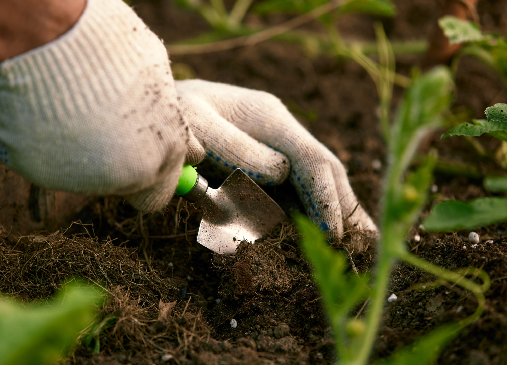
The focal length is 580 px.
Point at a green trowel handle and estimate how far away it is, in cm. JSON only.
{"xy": [191, 185], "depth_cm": 33.1}
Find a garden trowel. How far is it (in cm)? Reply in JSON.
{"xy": [230, 209], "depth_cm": 35.3}
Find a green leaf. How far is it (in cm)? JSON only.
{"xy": [331, 273], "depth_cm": 23.3}
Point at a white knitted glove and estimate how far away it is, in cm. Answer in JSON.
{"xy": [262, 162], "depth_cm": 34.9}
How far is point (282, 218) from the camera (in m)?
0.360
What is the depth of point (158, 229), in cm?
37.4
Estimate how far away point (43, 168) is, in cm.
26.8
